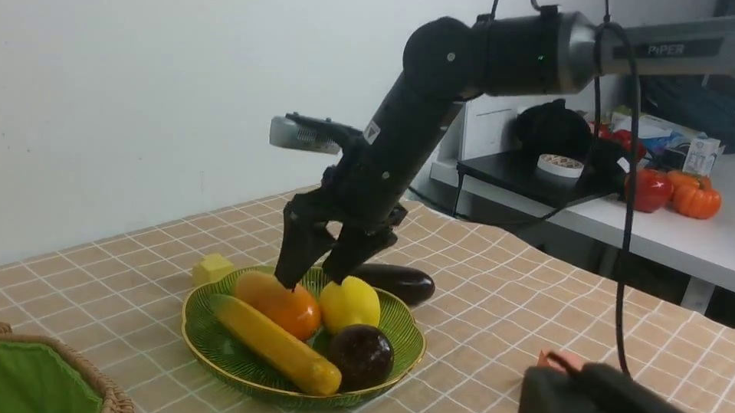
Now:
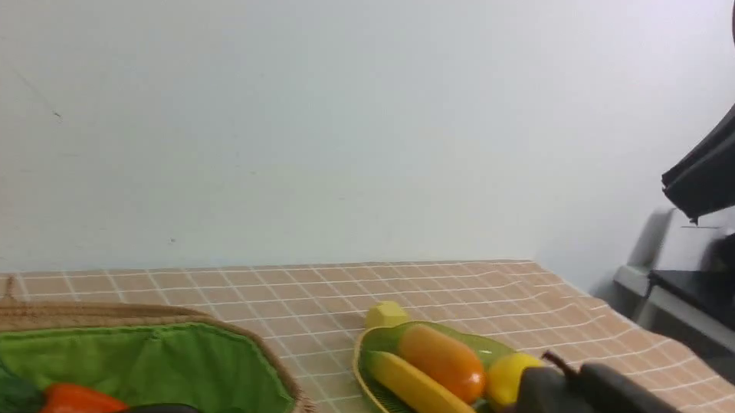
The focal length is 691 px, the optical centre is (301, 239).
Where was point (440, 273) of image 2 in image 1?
[264, 211]
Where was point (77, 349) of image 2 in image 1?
out of view
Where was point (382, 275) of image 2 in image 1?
[205, 226]
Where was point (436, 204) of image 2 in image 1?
[244, 143]
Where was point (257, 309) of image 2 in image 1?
[74, 296]
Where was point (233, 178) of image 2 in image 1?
[12, 162]
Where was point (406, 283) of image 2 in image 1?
[231, 228]
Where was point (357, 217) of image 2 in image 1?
[165, 174]
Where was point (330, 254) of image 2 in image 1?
[146, 217]
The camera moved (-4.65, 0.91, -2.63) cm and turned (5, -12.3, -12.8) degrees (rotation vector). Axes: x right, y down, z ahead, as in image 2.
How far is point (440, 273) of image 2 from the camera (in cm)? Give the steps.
Same point in image 1: (264, 211)
Lens distortion: small
Without the rotation = (264, 211) rotated by (-5, 12.3, 12.8) degrees = (413, 280)
Disparity in x = 413 − 440 = -27 px
Pixels from centre = 413 − 301 = 112 px
Depth = (focal length × move right − pixels from centre × move ahead) / disparity = (691 × (-4.65) − 112 × (-2.63)) / (-27) = (-3213.15 − (-294.56)) / (-27) = -2918.59 / (-27) = 108.1 cm
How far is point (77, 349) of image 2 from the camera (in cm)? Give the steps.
Same point in image 1: out of view, so can't triangulate
Depth ≈ 49.2 cm
